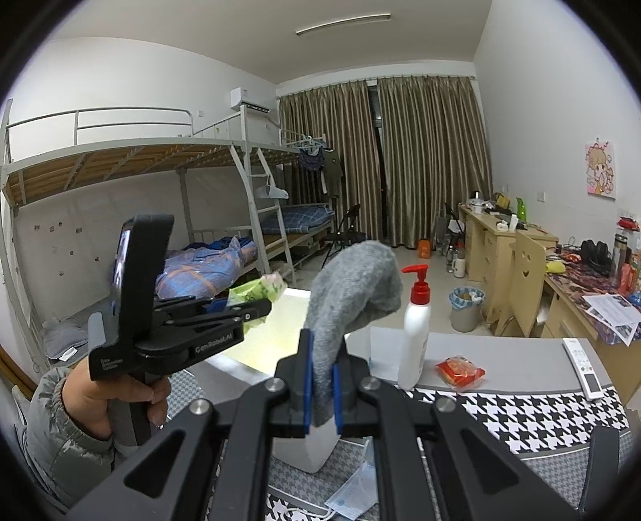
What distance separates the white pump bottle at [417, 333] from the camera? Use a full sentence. The picture puts the white pump bottle at [417, 333] at a depth of 0.30 m.
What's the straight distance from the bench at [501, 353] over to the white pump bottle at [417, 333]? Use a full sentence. Measured in 3D, the distance from the bench at [501, 353] to the white pump bottle at [417, 333] is 0.24 m.
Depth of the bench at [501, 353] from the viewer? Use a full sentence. Measured from the camera, the bench at [501, 353] is 0.36 m away.
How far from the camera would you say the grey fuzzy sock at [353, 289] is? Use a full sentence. In camera coordinates, the grey fuzzy sock at [353, 289] has a depth of 0.10 m.
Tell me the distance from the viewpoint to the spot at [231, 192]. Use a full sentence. Relative to the camera, the spot at [231, 192] sits at a depth of 2.98 m.
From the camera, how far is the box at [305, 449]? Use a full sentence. The depth of the box at [305, 449] is 0.19 m.
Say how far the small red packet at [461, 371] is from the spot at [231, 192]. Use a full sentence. In the real scene, the small red packet at [461, 371] and the spot at [231, 192] are separated by 3.24 m, point to point.
